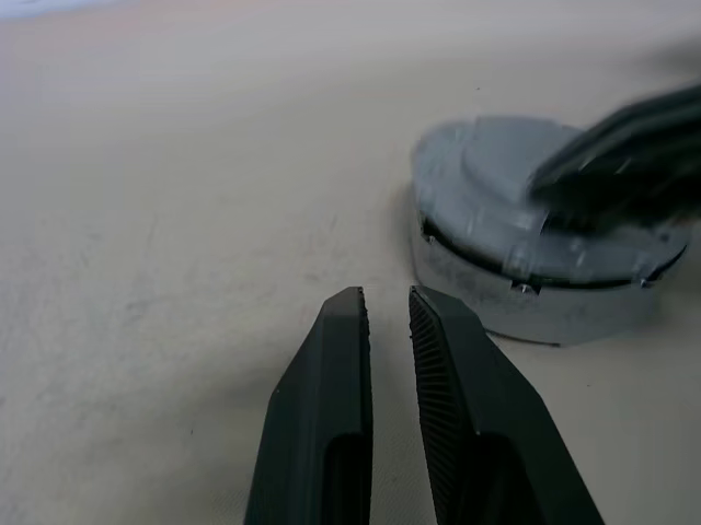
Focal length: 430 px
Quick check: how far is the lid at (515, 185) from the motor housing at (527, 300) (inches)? Estimated: 1.3 in.
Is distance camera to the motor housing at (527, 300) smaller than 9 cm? no
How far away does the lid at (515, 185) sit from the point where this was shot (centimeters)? 12.5 cm.
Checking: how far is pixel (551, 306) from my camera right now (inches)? The depth is 4.8 in.
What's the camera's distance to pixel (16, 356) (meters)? I'd say 0.140 m.
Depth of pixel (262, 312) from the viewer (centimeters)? Approximately 15.1 cm.
